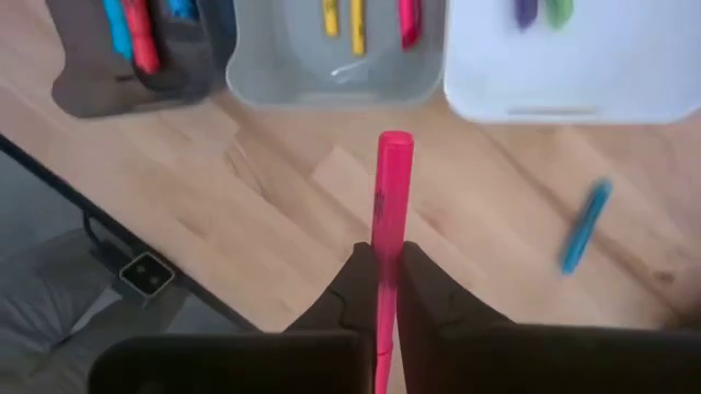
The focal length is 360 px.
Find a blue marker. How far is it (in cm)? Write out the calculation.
Pixel: (602, 189)
Edges: (564, 274), (606, 179)
Span in the image = √((606 - 564)² + (274 - 179)²) = 104 px
Real span ≈ 9.0 cm
Distance = focal length · real span / span in the image = 360 · 9.0 / 104 = 31.2 cm
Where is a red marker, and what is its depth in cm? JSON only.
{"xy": [147, 60], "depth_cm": 30.1}
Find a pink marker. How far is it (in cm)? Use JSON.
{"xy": [395, 147], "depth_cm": 9.1}
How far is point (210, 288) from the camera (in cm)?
41.5
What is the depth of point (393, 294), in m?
0.09
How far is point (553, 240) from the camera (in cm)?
31.3
